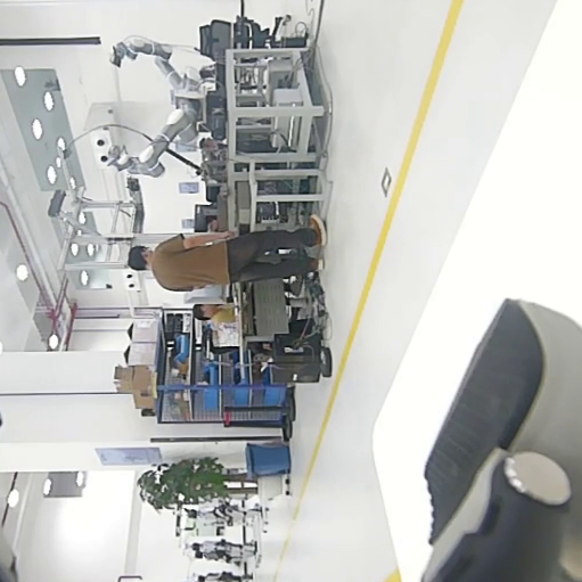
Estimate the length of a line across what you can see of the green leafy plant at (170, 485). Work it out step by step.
Actual size: about 108.7 cm
Edge pixels: (140, 492), (226, 474)
Size in pixels = sqrt((226 - 140)^2 + (492 - 474)^2) = 88 px
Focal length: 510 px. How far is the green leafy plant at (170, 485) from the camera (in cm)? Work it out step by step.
Depth = focal length * actual size / size in pixels = 510 * 108.7 / 88 = 630.0 cm
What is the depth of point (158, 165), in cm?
400.5
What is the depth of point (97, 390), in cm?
602.0
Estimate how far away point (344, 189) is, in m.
3.66
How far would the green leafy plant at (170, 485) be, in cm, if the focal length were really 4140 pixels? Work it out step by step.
Depth = focal length * actual size / size in pixels = 4140 * 108.7 / 88 = 5113.8 cm
